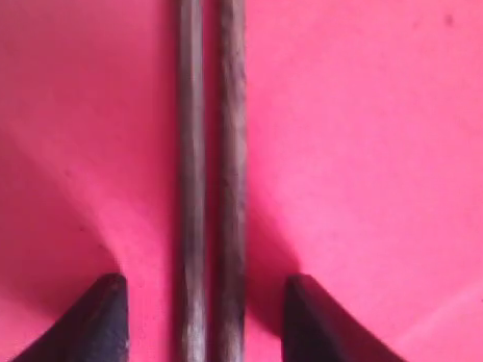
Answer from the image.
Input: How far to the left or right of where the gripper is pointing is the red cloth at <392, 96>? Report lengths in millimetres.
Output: 46 right
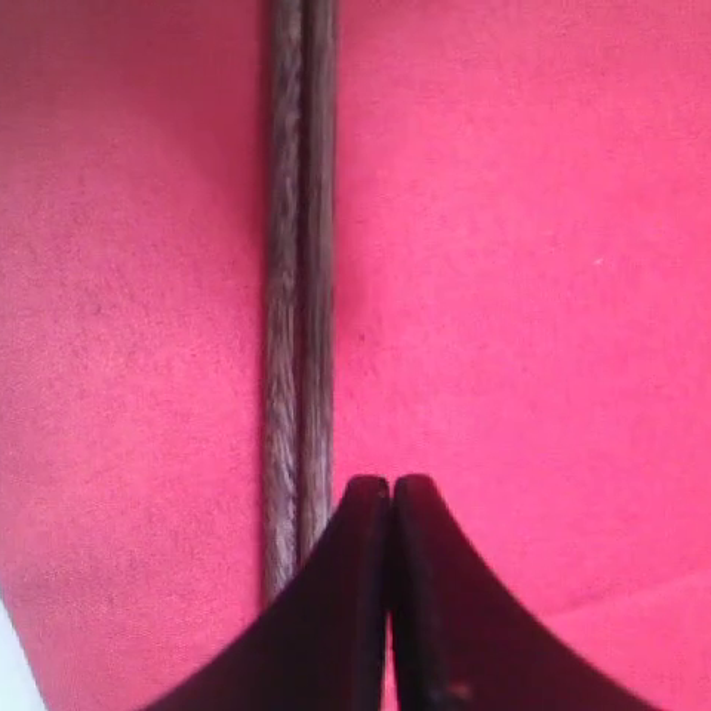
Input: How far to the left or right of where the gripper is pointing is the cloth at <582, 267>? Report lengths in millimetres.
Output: 44 right
